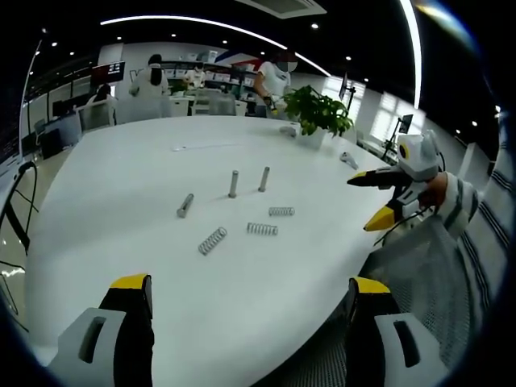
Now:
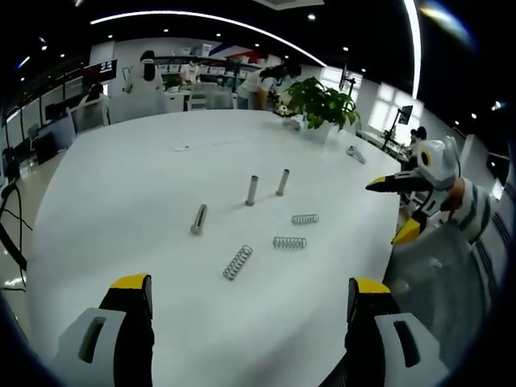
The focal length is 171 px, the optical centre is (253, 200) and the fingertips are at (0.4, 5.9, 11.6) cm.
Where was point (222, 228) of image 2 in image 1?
[204, 214]
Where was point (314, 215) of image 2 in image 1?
[290, 208]
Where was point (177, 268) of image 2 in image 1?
[160, 243]
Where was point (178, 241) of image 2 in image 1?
[165, 222]
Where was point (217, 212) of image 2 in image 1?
[202, 202]
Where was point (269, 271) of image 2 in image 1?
[240, 250]
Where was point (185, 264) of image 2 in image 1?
[167, 240]
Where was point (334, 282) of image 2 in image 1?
[304, 268]
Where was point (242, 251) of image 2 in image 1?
[217, 232]
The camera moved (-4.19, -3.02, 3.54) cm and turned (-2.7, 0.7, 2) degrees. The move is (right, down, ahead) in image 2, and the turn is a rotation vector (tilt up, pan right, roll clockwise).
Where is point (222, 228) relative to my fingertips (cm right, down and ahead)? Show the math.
In image 1: (204, 214)
Lens distortion: small
Corrected for the turn = (204, 214) rotated by (2.7, -0.7, -2) degrees = (202, 208)
Parallax in x = 202 - 222 = -20 px
Pixels from centre = 202 - 253 = -51 px
Depth = (focal length * move right - pixels from centre * move ahead) / parallax = (171 * (-4.19) - (-51) * 3.54) / (-20) = (-716.49 - (-180.54)) / (-20) = -535.95 / (-20) = 26.8 cm
Right of the camera = (x - centre x) * depth / focal length = (222 - 253) * 26.8 / 171 = -4.9 cm
Down from the camera = (y - centre y) * depth / focal length = (228 - 200) * 26.8 / 171 = 4.4 cm
From the fingertips = (right, down, depth) - fingertips = (-4.9, 4.4, 26.8) - (0.4, 5.9, 11.6) = (-5.3, -1.5, 15.2) cm
Would closing now pinch that exact spot? no
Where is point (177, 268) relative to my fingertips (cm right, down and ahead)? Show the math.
In image 1: (160, 243)
Lens distortion: too large to triangulate
Depth by eye: about 19.2 cm
Right of the camera: about -9.7 cm
Down from the camera: about 8.7 cm
From the fingertips = (right, down, depth) - fingertips = (-9.7, 8.7, 19.2) - (0.4, 5.9, 11.6) = (-10.1, 2.8, 7.6) cm
Would closing now pinch that exact spot? no
